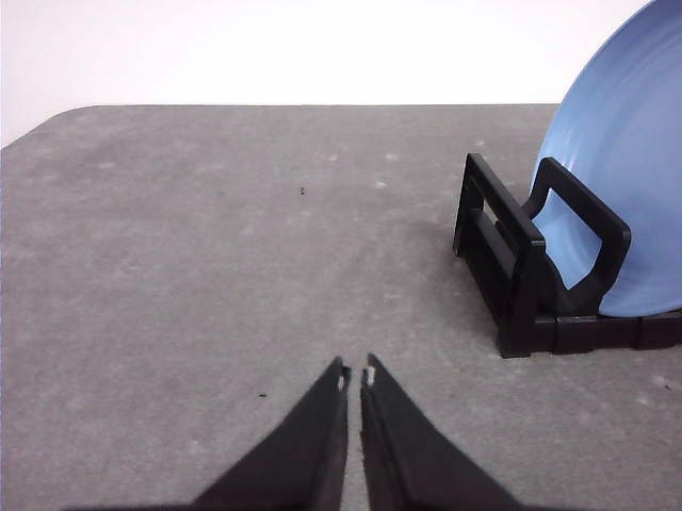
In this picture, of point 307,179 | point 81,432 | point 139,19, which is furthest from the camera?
point 139,19

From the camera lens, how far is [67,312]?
1.023ft

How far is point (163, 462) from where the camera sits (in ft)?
0.73

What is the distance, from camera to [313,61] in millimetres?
665

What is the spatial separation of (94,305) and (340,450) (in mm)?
277

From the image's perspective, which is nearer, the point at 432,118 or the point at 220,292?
the point at 220,292

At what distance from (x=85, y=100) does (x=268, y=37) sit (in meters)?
0.27

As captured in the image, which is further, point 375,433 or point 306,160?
point 306,160

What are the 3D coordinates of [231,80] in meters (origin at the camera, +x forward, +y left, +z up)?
(0.675, 0.171, 0.243)

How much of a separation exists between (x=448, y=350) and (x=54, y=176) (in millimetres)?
428

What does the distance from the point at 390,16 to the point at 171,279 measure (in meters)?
0.48

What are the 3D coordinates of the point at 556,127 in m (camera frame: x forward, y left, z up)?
(0.363, -0.151, 0.095)

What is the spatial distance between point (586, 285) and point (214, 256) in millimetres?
255

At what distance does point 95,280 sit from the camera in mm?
340

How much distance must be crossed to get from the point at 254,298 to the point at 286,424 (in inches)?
9.52

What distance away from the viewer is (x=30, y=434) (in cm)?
23.5

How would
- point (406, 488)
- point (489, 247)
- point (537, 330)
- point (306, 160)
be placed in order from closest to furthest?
point (406, 488)
point (537, 330)
point (489, 247)
point (306, 160)

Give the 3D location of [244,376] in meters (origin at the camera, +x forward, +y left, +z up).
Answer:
(0.267, 0.061, -0.067)

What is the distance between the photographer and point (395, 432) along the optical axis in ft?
0.28

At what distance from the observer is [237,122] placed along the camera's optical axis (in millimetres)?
632

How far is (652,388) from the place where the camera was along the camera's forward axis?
0.26 m

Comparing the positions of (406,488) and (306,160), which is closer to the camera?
(406,488)

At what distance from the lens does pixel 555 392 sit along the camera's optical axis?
26.1cm
